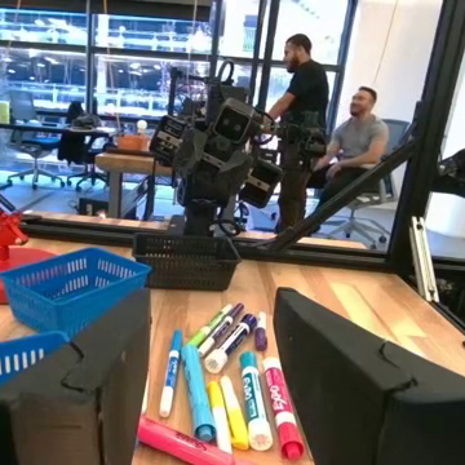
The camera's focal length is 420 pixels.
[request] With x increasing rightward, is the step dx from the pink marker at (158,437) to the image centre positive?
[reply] Yes
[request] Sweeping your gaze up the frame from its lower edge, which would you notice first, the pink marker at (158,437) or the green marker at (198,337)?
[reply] The pink marker
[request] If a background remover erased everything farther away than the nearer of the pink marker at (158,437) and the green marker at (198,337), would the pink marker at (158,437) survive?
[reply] Yes
